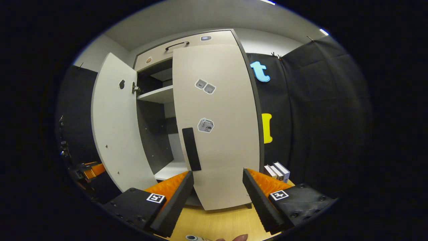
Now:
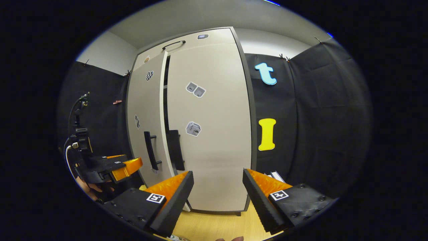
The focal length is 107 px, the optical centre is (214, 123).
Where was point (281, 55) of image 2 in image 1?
[272, 53]
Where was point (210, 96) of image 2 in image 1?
[220, 92]
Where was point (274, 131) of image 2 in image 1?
[271, 125]
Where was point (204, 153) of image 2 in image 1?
[217, 147]
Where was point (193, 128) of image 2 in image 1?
[206, 125]
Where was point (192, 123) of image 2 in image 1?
[204, 119]
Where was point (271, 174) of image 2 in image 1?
[274, 164]
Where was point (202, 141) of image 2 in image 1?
[215, 137]
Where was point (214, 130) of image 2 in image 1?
[226, 124]
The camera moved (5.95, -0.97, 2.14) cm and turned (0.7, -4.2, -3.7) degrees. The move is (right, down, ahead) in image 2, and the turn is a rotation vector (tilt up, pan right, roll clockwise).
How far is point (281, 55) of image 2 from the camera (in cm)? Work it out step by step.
In image 1: (272, 53)
Lens distortion: too large to triangulate
Estimated depth ≈ 82.7 cm
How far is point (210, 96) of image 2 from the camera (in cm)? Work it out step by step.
In image 1: (220, 92)
Lens distortion: too large to triangulate
Estimated depth ≈ 30.0 cm
